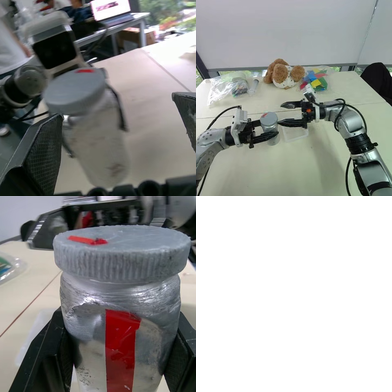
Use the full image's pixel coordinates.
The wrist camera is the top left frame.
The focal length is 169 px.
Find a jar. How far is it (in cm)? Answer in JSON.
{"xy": [94, 139], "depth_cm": 12.9}
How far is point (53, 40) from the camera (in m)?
0.159
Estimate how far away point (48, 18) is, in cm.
15.7
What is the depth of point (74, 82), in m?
0.128
